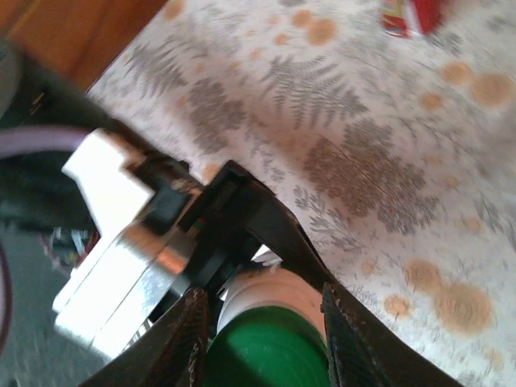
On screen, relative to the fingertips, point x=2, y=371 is lower.
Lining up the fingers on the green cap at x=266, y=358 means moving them 0.0 centimeters to the right and 0.6 centimeters down.
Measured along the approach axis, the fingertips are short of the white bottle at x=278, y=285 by 2.2 centimeters.
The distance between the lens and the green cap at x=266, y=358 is 8.5 centimeters.
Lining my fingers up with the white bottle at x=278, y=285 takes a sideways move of 0.5 centimeters to the right.
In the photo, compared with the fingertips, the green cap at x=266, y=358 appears lower.
